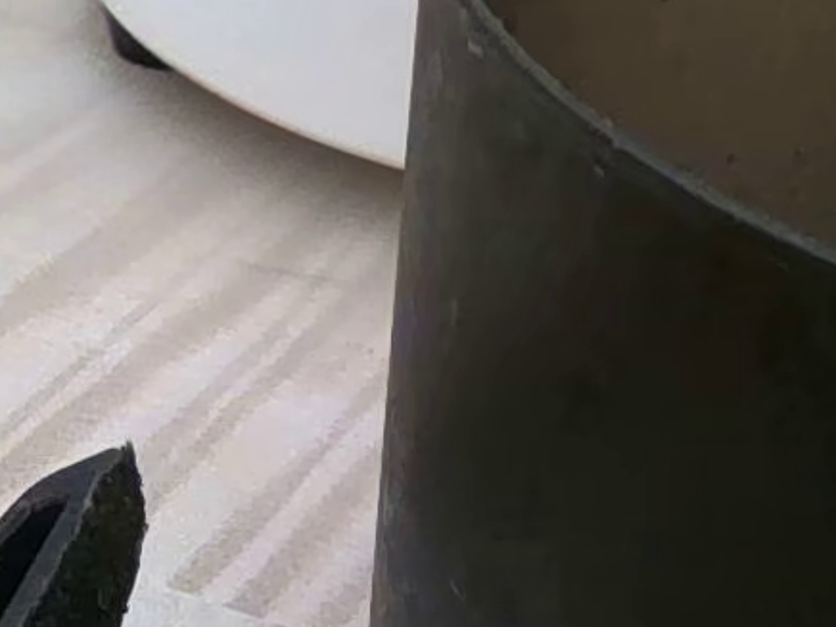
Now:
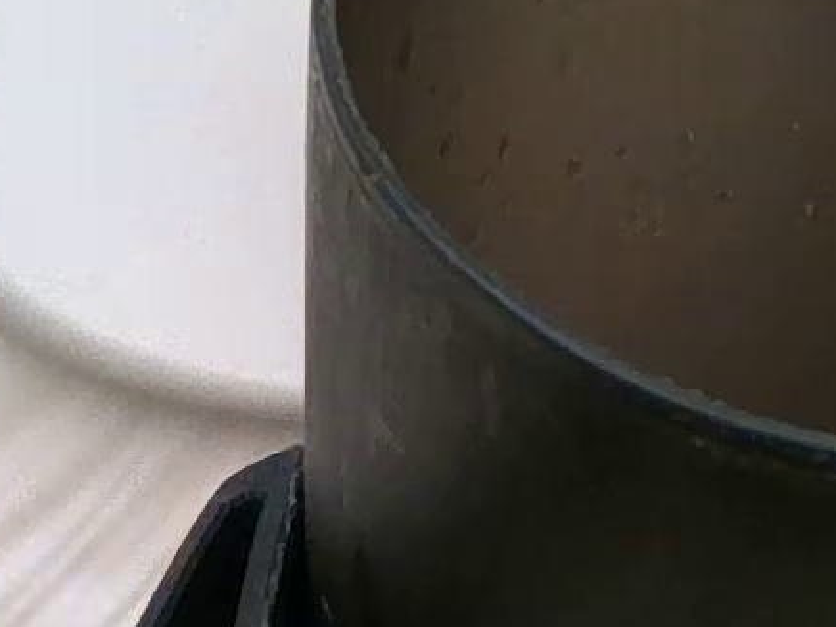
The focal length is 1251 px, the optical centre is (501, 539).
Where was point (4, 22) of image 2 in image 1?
out of view
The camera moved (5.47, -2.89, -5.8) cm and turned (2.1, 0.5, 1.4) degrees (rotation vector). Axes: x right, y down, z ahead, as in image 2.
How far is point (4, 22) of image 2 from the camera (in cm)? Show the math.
Match in image 1: out of view, so can't triangulate
Estimated depth ≈ 27.1 cm
